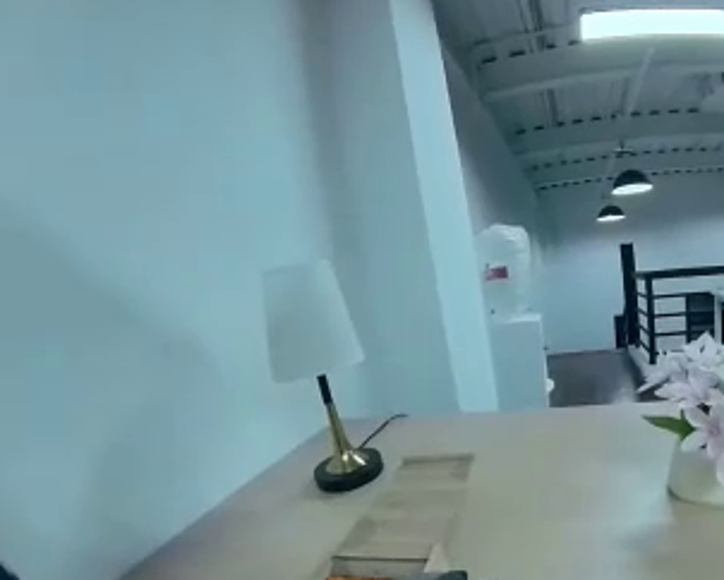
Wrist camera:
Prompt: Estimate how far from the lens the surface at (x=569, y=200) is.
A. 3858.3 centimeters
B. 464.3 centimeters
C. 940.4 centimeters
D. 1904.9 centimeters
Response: B. 464.3 centimeters

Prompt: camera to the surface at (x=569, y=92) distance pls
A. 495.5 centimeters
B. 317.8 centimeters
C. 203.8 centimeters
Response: B. 317.8 centimeters

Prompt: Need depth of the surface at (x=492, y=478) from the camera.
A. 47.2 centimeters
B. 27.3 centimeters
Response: A. 47.2 centimeters

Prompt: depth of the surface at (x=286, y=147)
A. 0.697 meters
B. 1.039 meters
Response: B. 1.039 meters

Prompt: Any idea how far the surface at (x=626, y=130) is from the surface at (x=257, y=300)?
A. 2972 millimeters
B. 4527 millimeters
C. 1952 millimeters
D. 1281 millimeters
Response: B. 4527 millimeters

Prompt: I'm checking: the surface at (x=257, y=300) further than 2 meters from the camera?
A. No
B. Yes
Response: A. No

